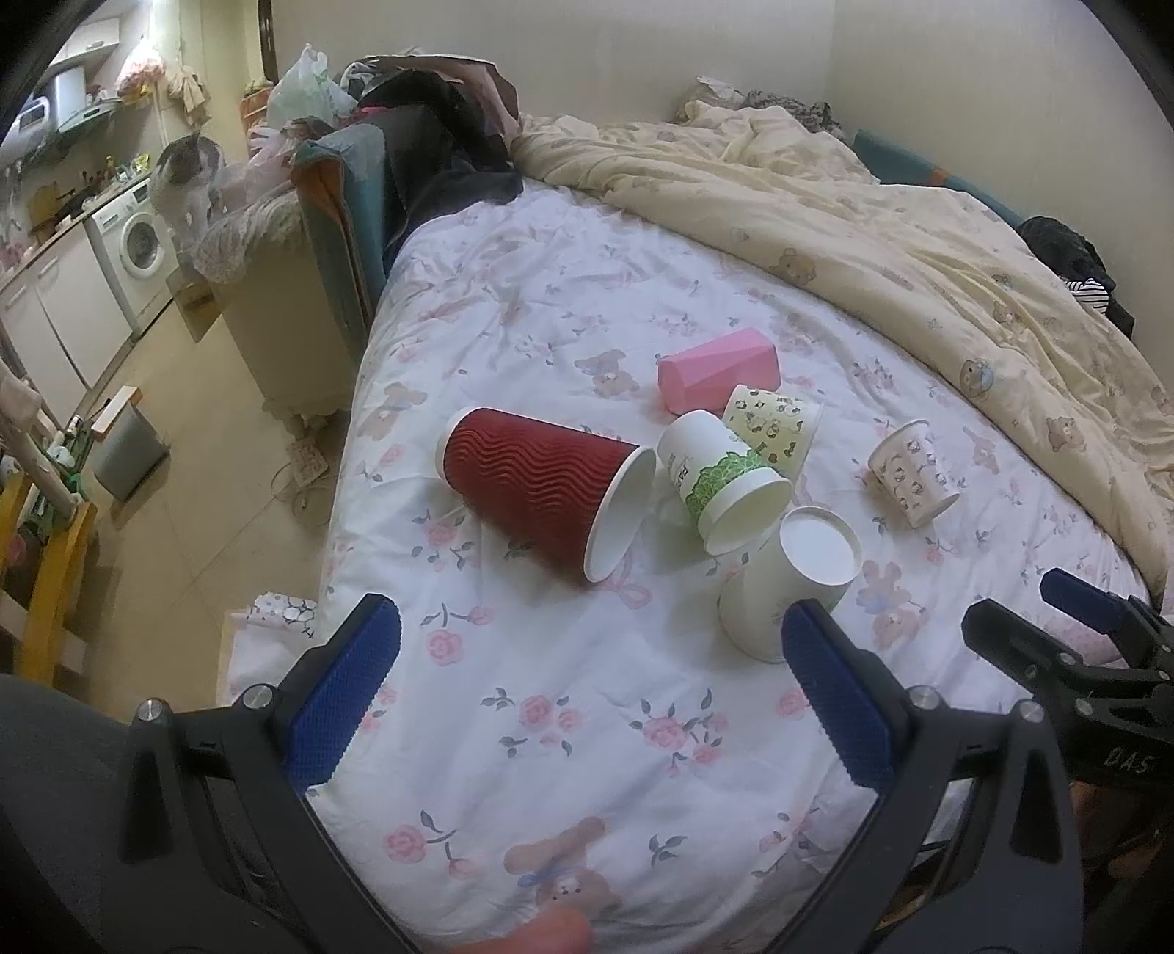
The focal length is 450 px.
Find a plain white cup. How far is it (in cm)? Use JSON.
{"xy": [813, 558], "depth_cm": 21.1}
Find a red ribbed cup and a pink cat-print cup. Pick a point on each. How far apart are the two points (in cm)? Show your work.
Red ribbed cup: pixel (572, 492), depth ≈ 23.7 cm
Pink cat-print cup: pixel (907, 465), depth ≈ 30.2 cm
Offset in the image plane ≈ 26.7 cm
Depth offset = 30.2 − 23.7 = 6.5 cm
Distance = √(offset in the image plane² + depth offset²) = √(26.7² + 6.5²) = 27.5 cm
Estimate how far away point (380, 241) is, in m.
0.485
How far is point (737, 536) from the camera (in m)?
0.294
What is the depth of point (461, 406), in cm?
34.7
